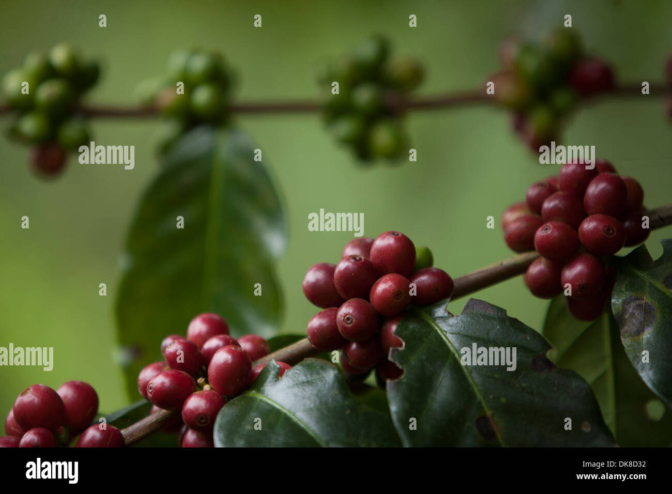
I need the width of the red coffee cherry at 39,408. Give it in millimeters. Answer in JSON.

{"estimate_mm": 14}

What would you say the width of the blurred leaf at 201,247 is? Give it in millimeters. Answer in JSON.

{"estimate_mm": 65}

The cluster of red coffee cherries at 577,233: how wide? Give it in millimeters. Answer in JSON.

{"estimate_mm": 41}

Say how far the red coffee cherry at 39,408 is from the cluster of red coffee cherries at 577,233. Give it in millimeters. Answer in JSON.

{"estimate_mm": 155}

